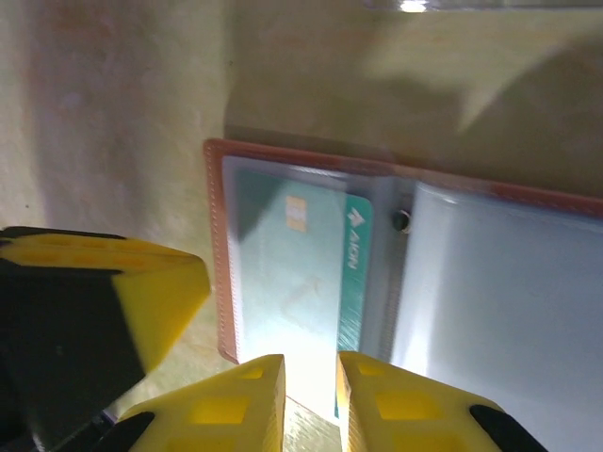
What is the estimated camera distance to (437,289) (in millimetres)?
95

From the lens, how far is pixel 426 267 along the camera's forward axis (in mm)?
96

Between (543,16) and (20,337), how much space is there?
0.148 metres

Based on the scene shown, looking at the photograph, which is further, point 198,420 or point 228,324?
point 228,324

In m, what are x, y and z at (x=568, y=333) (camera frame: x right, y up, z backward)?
(0.058, -0.024, -0.080)

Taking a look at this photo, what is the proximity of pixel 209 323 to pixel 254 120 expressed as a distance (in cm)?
11.0

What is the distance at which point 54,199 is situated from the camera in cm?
26.3

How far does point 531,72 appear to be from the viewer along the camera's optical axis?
8.0 centimetres

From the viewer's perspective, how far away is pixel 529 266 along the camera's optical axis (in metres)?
0.081

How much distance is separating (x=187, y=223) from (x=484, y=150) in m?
0.131

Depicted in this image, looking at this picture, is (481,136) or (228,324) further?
(228,324)

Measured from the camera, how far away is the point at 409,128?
9.9 cm

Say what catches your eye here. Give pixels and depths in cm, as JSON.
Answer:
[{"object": "teal card", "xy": [283, 273], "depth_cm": 13.0}]

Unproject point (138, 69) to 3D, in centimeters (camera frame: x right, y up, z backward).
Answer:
(-7.4, 7.0, -16.2)

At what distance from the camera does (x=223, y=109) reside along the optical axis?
0.138 m

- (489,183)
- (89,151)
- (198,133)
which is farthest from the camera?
(89,151)

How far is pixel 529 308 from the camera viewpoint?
3.27 inches
